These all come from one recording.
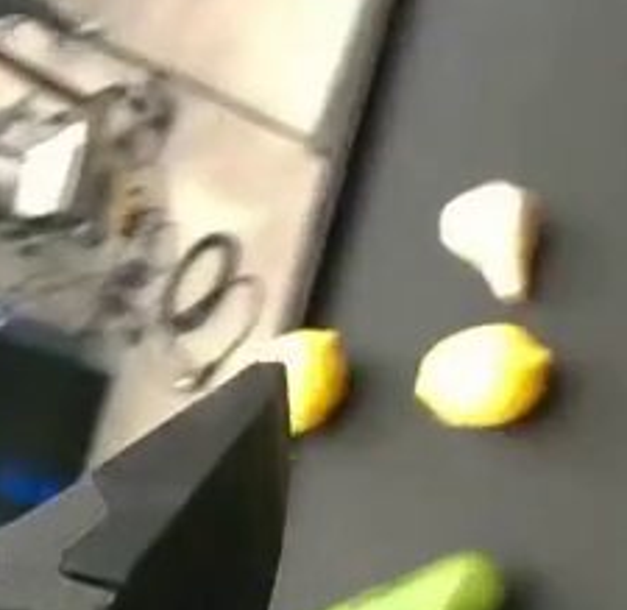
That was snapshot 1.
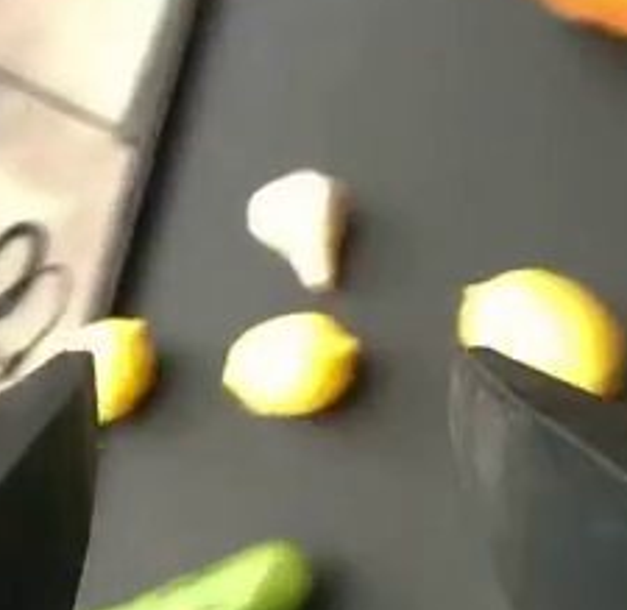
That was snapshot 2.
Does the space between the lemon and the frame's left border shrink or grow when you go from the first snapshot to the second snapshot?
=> shrink
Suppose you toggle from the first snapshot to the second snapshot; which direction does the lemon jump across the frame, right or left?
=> left
